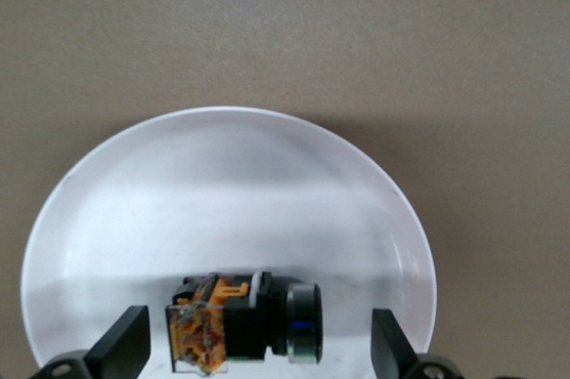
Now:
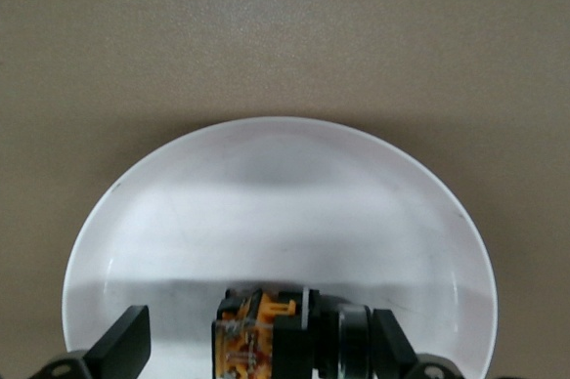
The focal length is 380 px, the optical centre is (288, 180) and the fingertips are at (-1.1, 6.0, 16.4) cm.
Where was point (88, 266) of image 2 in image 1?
[45, 262]
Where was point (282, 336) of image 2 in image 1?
[232, 315]
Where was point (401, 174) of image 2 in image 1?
[340, 158]
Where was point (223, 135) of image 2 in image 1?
[168, 126]
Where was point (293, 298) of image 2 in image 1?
[246, 281]
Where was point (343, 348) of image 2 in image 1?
[291, 323]
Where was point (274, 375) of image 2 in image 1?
[228, 353]
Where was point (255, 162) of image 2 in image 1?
[203, 152]
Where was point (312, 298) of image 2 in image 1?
[263, 279]
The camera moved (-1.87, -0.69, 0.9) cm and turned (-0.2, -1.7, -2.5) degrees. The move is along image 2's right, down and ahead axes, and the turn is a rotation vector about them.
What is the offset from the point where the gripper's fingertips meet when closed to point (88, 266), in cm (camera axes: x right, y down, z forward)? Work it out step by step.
In image 1: (45, 262)
Lens distortion: small
Corrected for the turn = (45, 262) rotated by (0.2, 1.7, 2.5) degrees = (58, 249)
Disparity in x = 58 - 88 = -30 px
Pixels from centre = 58 - 288 = -230 px
Depth = (focal length * move right - pixels from centre * move ahead) / disparity = (380 * (-1.87) - (-230) * 0.9) / (-30) = (-710.6 - (-207)) / (-30) = -503.6 / (-30) = 16.8 cm
Right of the camera: about -9.0 cm
Down from the camera: about 3.8 cm
Offset = (right, down, depth) - fingertips = (-9.0, 3.8, 16.8) - (-1.1, 6.0, 16.4) = (-7.9, -2.2, 0.4) cm
Is that point where the fingertips would close? no
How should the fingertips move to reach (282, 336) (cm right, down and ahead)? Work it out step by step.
In image 1: (232, 315)
Lens distortion: small
Corrected for the turn = (232, 315) rotated by (0.2, 1.7, 2.5) degrees = (238, 311)
Disparity in x = 238 - 282 = -44 px
Pixels from centre = 238 - 288 = -50 px
Depth = (focal length * move right - pixels from centre * move ahead) / disparity = (380 * (-1.87) - (-50) * 0.9) / (-44) = (-710.6 - (-45)) / (-44) = -665.6 / (-44) = 15.1 cm
Right of the camera = (x - centre x) * depth / focal length = (282 - 288) * 15.1 / 380 = -0.2 cm
Down from the camera = (y - centre y) * depth / focal length = (336 - 180) * 15.1 / 380 = 6.2 cm
Offset = (right, down, depth) - fingertips = (-0.2, 6.2, 15.1) - (-1.1, 6.0, 16.4) = (0.9, 0.2, -1.3) cm
Is that point where the fingertips would close? yes
